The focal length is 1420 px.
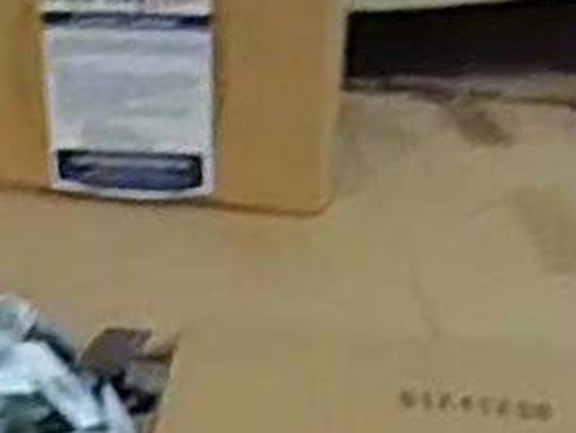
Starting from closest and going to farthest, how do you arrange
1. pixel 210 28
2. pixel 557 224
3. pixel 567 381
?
pixel 567 381 < pixel 210 28 < pixel 557 224

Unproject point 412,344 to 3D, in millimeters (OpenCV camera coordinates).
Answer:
(88, 91, 1029)

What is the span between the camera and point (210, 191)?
121.5cm

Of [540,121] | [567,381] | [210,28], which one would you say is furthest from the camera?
[540,121]

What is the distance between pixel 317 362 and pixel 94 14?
35.8 cm

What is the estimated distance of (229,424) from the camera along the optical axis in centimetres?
89.5

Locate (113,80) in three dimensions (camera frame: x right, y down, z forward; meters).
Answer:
(-0.146, -0.113, 1.179)

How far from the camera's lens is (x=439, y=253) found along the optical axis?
122.2cm

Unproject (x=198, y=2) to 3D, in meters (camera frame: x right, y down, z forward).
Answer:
(-0.071, -0.171, 1.137)

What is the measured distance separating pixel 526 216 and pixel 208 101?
32.1 cm

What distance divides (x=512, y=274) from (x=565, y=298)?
0.196 ft

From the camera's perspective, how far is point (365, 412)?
932mm

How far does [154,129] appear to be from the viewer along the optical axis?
1195mm

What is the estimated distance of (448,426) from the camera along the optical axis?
0.92 meters

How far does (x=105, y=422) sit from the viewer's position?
2.836 feet

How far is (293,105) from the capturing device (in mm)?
1176

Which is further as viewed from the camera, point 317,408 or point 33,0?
point 33,0

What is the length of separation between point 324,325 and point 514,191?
370mm

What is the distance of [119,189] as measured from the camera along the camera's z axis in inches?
47.95

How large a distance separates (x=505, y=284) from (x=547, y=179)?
0.25 metres

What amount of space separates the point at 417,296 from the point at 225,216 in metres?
0.19

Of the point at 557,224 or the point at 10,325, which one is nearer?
the point at 10,325

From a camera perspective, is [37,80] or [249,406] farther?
[37,80]
